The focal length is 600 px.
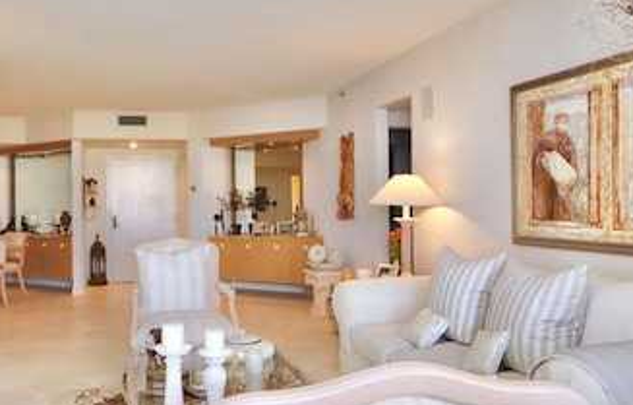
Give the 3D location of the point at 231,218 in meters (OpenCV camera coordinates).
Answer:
(-1.27, 0.23, 8.70)

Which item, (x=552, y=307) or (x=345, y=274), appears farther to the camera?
(x=345, y=274)

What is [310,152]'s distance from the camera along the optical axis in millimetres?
7947

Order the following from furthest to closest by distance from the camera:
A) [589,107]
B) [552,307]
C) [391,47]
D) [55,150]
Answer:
[55,150], [391,47], [589,107], [552,307]

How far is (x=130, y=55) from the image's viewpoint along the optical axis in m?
5.19

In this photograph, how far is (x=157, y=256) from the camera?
13.6 feet

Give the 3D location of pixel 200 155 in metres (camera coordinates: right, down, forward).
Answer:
(-1.68, -0.66, 8.49)

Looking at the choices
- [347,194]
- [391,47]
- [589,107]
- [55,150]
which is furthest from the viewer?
[55,150]

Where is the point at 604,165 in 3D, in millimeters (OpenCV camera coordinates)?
(1477, -184, 3273)

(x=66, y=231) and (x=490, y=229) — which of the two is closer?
(x=490, y=229)

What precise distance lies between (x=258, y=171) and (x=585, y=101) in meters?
6.15

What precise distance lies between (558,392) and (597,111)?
106 inches

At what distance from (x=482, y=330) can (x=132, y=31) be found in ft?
10.9

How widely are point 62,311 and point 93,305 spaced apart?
46 centimetres

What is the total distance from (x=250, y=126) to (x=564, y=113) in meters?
4.96

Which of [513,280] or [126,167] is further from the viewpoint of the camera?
[126,167]

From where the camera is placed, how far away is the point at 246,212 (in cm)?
862

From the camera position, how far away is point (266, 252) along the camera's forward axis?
7.93m

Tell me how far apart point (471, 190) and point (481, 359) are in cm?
201

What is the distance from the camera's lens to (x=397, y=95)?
5.56m

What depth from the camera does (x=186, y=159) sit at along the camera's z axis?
28.5ft

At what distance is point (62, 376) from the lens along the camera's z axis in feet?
13.3

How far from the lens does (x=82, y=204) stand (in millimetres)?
8326
